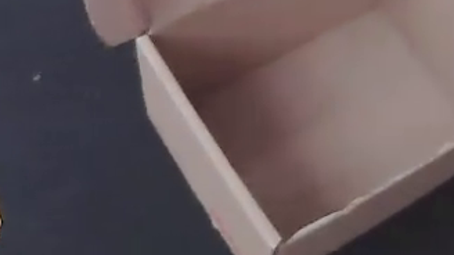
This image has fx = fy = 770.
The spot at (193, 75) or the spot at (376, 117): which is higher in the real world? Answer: It's the spot at (193, 75).
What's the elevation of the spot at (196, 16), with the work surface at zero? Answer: It's 8.8cm up.
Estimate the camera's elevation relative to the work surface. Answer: The camera is at 40.5cm.
